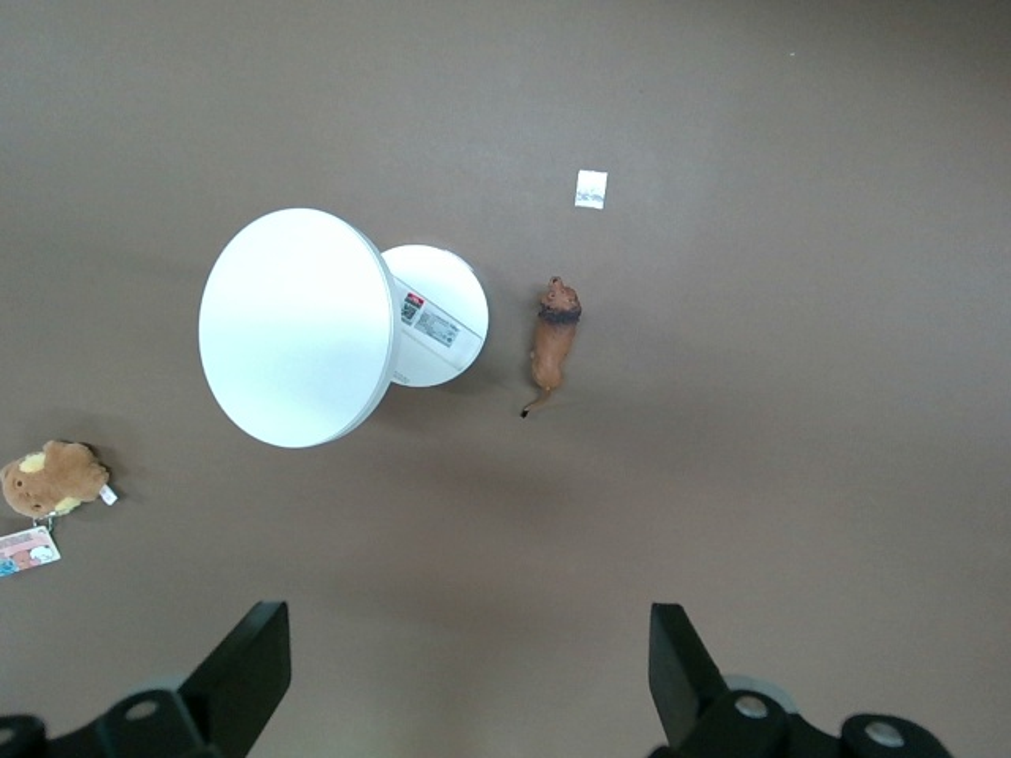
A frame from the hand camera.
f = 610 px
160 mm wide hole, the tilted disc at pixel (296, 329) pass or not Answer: yes
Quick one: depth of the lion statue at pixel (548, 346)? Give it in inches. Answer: 19.3 in
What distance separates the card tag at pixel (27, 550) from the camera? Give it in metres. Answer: 0.581 m
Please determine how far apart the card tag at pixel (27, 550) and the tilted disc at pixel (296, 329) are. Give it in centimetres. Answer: 49.8 cm
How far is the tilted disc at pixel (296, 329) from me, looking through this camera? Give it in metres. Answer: 0.290 m
